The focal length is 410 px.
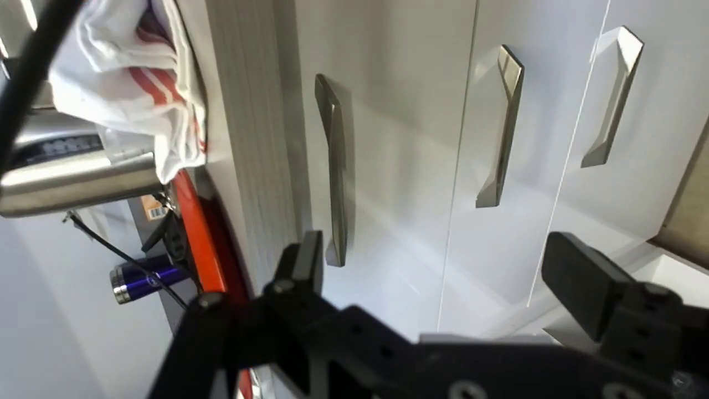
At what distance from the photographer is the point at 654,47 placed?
1.845ft

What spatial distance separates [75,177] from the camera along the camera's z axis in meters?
0.56

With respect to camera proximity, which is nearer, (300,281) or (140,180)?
(300,281)

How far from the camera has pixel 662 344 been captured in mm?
89

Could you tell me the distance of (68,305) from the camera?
865mm

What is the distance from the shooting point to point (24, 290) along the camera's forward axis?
0.81 m

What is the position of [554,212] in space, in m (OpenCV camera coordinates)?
(0.296, 0.019, 0.604)

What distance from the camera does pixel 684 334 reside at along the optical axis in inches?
4.40

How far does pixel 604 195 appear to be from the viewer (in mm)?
664

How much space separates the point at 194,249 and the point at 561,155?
1.587 feet

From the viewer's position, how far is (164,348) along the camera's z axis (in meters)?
1.03

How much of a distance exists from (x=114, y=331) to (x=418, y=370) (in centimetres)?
107.0

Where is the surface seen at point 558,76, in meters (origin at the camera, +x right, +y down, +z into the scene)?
(0.243, -0.147, 0.486)

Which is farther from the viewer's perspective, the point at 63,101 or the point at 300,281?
the point at 63,101

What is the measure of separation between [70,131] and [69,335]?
58.6 cm

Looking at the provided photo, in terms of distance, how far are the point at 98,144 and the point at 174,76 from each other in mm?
358

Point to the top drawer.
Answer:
(399, 139)

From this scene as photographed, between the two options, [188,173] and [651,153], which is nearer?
[188,173]
